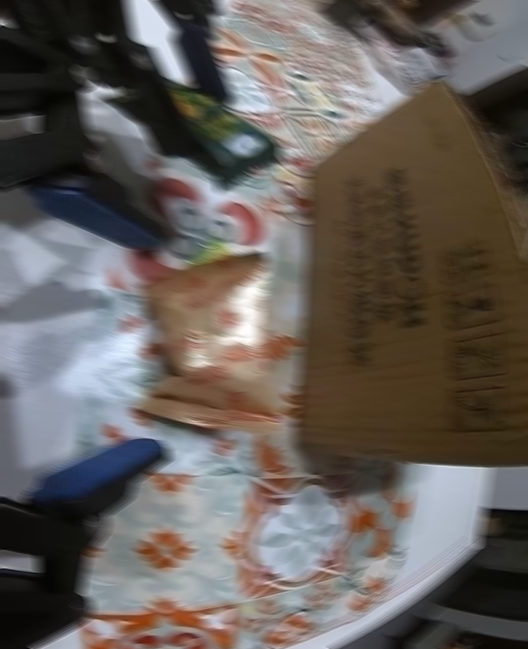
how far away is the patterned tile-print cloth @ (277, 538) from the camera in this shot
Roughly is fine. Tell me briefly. Its depth is about 176mm.
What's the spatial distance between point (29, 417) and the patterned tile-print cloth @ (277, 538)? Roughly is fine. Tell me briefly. Approximately 164mm.
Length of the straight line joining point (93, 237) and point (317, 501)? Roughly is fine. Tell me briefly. That's roughly 221mm.
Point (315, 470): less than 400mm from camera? yes
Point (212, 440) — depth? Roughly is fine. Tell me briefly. Close to 169mm.
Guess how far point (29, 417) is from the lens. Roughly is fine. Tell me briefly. That's 118mm.
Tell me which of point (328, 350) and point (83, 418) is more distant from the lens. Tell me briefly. Point (328, 350) sits farther back.
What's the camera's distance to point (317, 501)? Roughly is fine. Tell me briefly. 200mm from the camera.
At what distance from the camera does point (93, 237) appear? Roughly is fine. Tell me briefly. It's about 154mm away.
